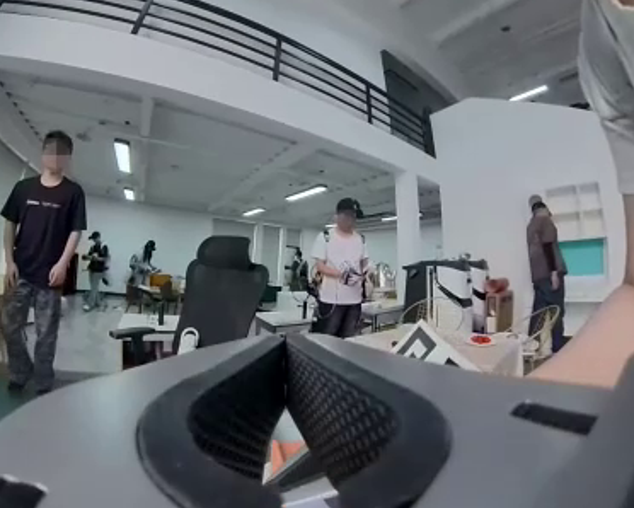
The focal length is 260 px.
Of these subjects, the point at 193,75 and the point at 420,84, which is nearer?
the point at 193,75

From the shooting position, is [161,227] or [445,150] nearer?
[445,150]

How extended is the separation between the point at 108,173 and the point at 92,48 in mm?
3699

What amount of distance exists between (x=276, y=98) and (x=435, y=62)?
488.3 cm

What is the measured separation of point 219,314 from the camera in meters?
1.28

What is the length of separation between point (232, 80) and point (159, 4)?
128.6 centimetres

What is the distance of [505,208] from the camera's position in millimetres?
3387

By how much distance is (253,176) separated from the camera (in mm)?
4229

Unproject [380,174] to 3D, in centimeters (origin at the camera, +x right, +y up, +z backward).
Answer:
(118.0, 141.2, -448.2)

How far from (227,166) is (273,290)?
3582 millimetres

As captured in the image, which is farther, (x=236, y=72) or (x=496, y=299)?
(x=496, y=299)

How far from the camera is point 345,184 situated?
493.0 centimetres

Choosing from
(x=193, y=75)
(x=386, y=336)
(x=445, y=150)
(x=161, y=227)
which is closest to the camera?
(x=386, y=336)

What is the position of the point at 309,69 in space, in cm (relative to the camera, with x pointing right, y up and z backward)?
(-4.6, 240.3, -283.9)

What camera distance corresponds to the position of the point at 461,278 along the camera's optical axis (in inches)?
106.22

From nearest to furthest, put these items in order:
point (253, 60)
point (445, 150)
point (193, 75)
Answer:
point (193, 75) → point (253, 60) → point (445, 150)

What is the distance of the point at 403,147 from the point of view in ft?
11.67

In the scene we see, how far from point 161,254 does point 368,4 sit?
713.8cm

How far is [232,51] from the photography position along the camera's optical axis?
7.003 feet

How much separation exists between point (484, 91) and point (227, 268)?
8.64m

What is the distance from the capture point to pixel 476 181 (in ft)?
12.18

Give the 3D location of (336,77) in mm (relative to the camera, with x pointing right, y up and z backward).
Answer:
(318, 2346, -2970)

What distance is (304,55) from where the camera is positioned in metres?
2.78
